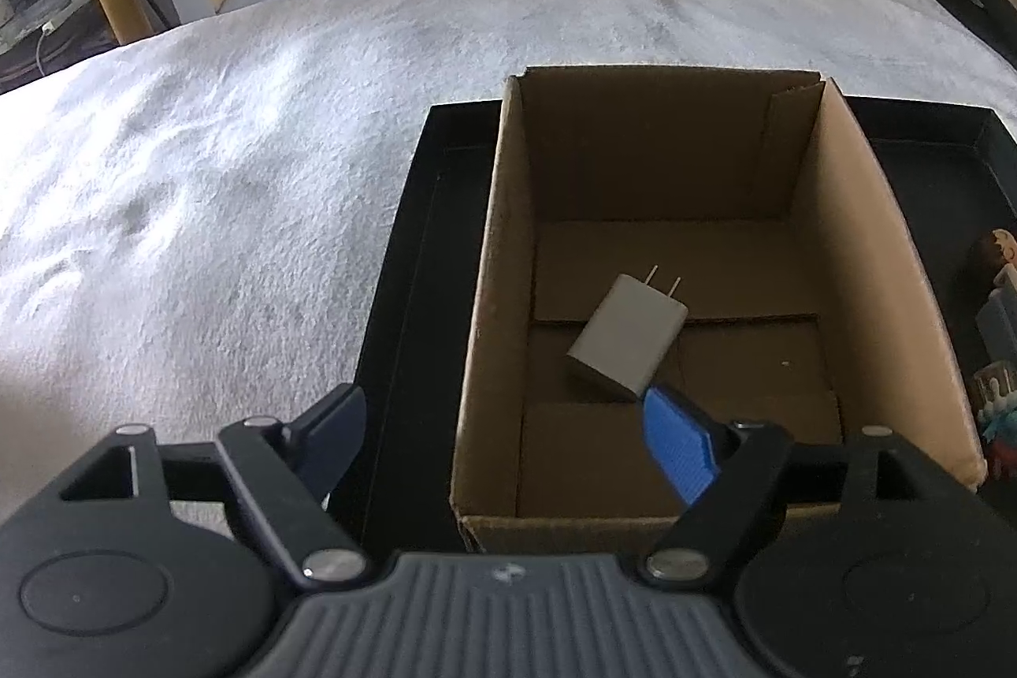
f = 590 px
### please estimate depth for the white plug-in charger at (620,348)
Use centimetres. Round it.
~23cm

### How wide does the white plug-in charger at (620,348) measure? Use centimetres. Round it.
~3cm

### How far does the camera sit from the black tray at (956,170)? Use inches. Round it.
~12in

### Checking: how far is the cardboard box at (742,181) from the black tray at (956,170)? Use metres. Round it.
~0.19m

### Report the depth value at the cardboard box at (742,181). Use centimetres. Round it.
~27cm

